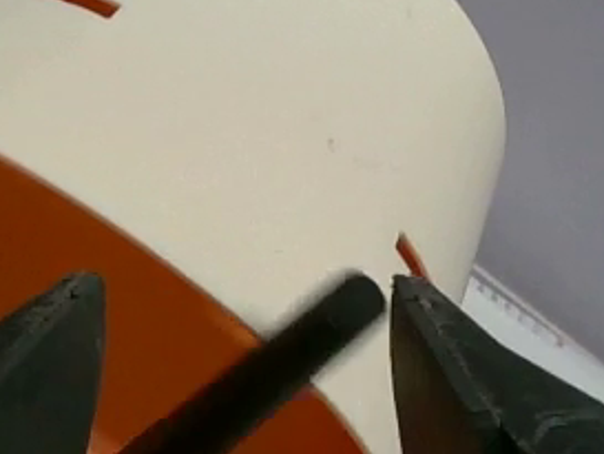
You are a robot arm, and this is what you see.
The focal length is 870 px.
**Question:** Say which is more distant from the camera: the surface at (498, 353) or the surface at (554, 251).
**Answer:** surface at (554, 251)

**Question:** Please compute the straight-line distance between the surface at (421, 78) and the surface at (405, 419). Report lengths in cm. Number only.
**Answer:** 15.9

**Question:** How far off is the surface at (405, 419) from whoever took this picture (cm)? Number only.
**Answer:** 13.3

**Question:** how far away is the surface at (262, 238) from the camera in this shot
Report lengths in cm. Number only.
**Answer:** 20.3

